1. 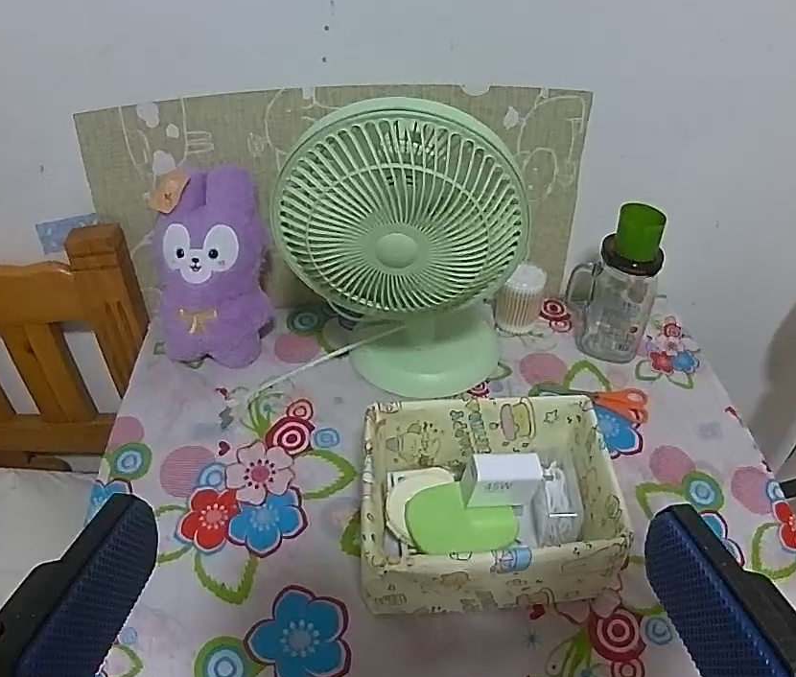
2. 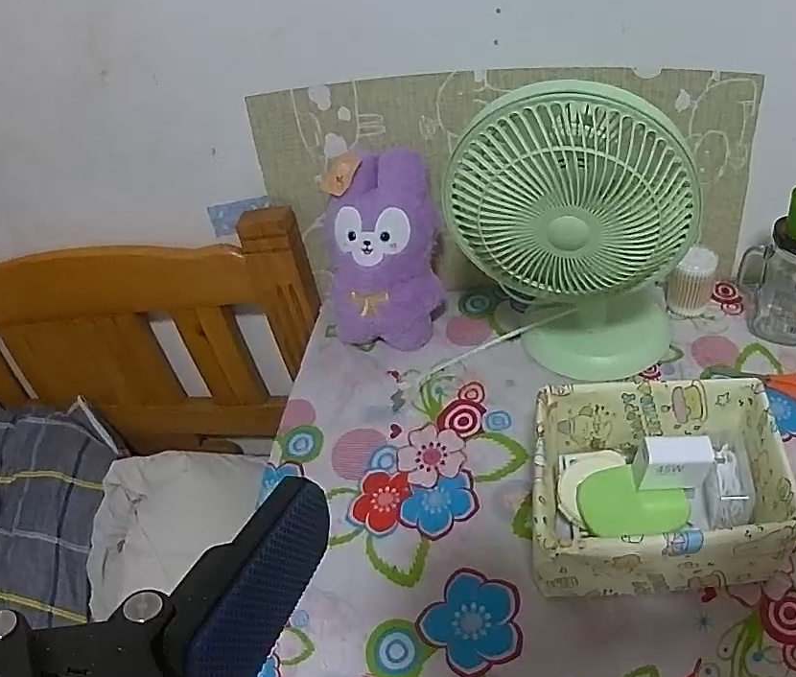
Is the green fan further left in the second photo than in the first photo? no
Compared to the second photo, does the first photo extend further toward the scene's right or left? right
